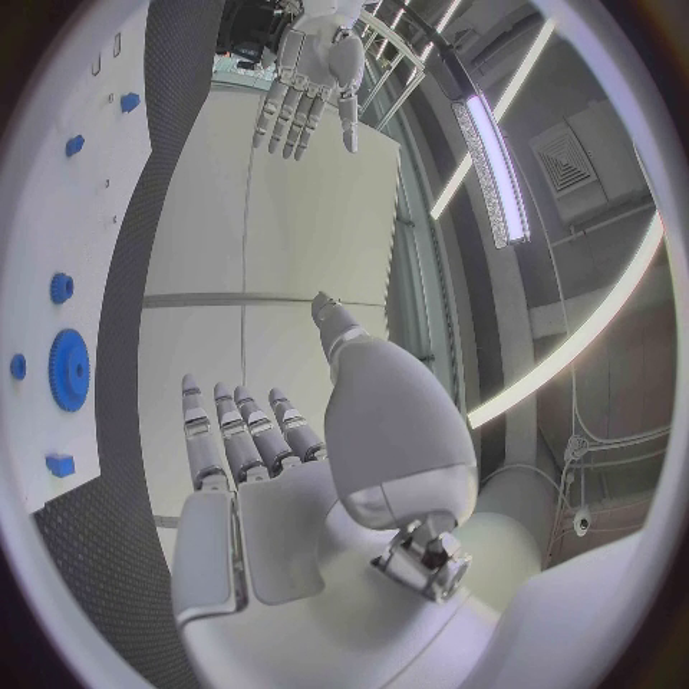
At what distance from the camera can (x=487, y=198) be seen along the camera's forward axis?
0.407 meters

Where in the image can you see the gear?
(68,368)

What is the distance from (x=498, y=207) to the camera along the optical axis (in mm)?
391
